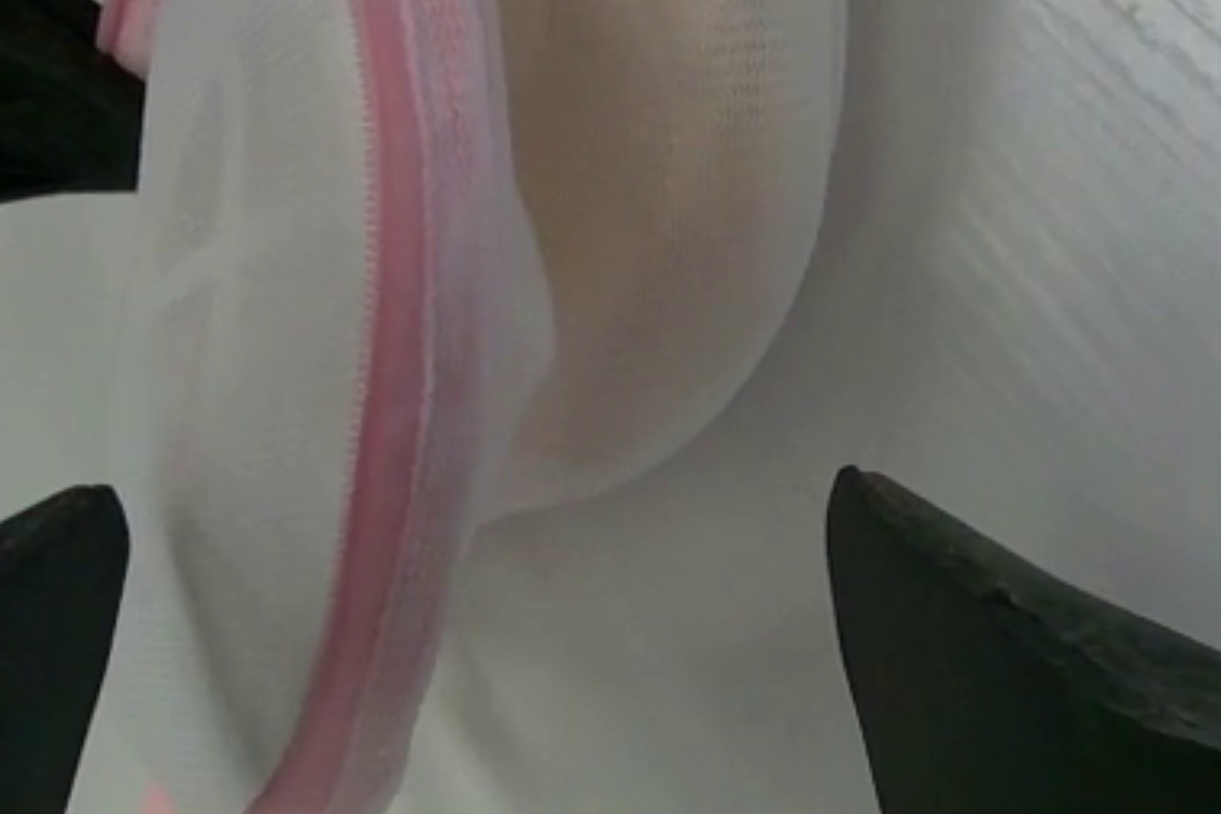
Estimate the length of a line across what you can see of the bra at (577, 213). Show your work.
Real span ≈ 9.6 cm
Edge pixels: (143, 213), (822, 213)
Span in the image = 822 − 143 = 679 px
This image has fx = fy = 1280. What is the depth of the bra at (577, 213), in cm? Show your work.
Distance = focal length × real span ÷ span in the image = 1280 × 9.6 ÷ 679 = 18.1 cm
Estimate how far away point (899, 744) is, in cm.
12.4
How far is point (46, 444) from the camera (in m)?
0.37
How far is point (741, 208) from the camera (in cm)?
17.8
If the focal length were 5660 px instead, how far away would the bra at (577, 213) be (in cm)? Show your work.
Distance = focal length × real span ÷ span in the image = 5660 × 9.6 ÷ 679 = 80.0 cm
